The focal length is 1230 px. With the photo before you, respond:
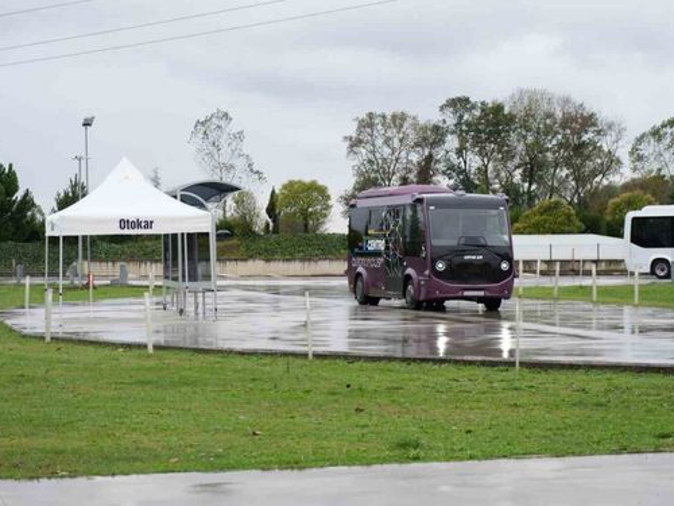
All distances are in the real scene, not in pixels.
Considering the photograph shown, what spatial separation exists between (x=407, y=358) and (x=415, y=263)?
45.9 ft

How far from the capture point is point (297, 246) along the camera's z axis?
76.3 metres

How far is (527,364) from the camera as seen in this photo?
1648 cm

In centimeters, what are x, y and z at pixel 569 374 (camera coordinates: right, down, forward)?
(296, 154, 1570)

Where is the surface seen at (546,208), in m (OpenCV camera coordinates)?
(13.12, -2.79, 77.21)

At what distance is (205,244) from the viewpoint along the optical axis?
30432 mm

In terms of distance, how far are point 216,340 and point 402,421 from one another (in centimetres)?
948

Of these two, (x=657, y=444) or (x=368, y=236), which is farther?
(x=368, y=236)

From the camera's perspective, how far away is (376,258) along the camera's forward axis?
3424 cm

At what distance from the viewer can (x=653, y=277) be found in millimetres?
57576

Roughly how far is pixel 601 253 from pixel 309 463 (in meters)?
65.1

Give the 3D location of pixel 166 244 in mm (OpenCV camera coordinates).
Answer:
(-4536, -215, 32879)

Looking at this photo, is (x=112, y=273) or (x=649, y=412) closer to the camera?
(x=649, y=412)

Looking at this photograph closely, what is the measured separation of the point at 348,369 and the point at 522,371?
7.63 ft

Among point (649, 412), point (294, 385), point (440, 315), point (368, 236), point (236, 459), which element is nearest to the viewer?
point (236, 459)

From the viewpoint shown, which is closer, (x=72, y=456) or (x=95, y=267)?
(x=72, y=456)

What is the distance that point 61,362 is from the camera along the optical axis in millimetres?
17562

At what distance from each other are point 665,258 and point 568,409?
152 ft

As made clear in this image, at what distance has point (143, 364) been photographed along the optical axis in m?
17.2

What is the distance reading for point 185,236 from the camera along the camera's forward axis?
3036 centimetres

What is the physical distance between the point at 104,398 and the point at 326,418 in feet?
9.32

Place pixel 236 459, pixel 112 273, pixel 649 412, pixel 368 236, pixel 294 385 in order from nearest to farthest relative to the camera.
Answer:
pixel 236 459, pixel 649 412, pixel 294 385, pixel 368 236, pixel 112 273

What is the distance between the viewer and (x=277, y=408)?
12.8 metres
